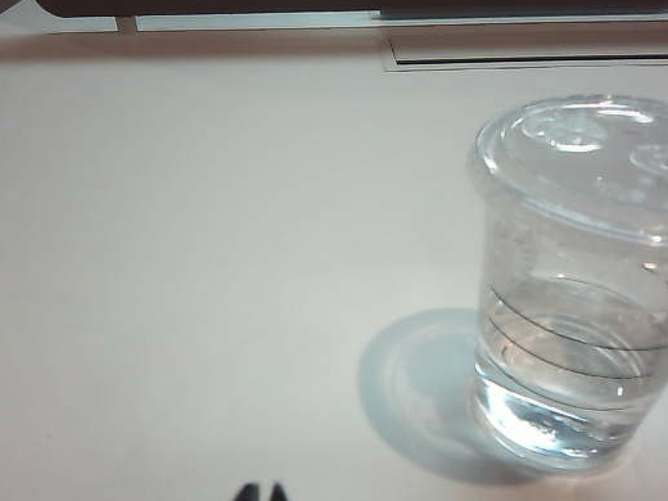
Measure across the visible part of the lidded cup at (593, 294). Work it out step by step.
Actual span ≈ 14.5 cm
Opposite edges: (588, 471), (599, 95)
Apparent span = sqrt((599 - 588)^2 + (471 - 95)^2) = 376 px
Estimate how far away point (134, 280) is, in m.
0.340
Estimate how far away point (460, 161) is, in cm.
44.6
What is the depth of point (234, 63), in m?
0.632
